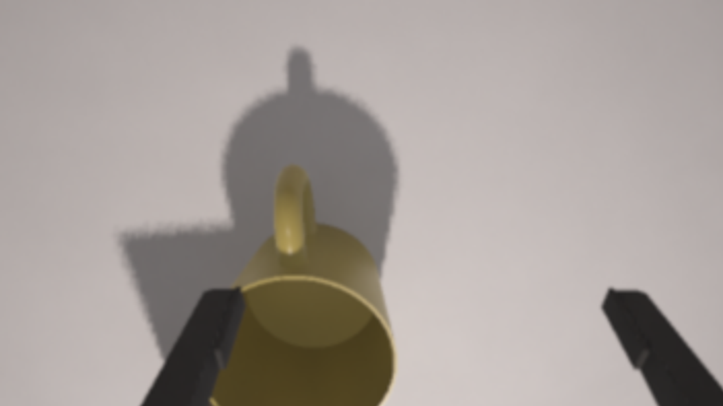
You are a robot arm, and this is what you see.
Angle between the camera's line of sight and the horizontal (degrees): 74 degrees
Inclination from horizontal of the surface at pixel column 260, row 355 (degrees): 87 degrees
